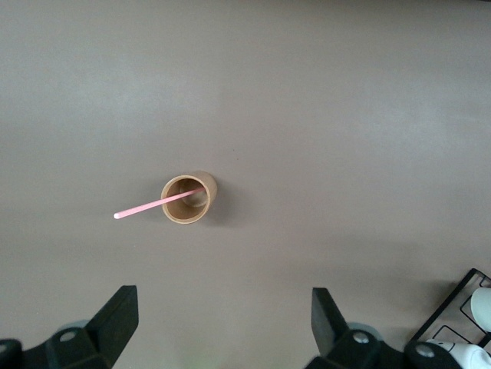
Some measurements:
Query: On which side of the pink chopstick at x=133, y=211, left or right as the camera sees it, should a brace go so it doesn't tip when the gripper pulls it sideways?
(A) right (B) left
Result: A
Query: From the camera's perspective, should a hand pushing the tan cup at x=188, y=209 sideways away from the gripper start on its right or left side?
(A) left (B) right
Result: B
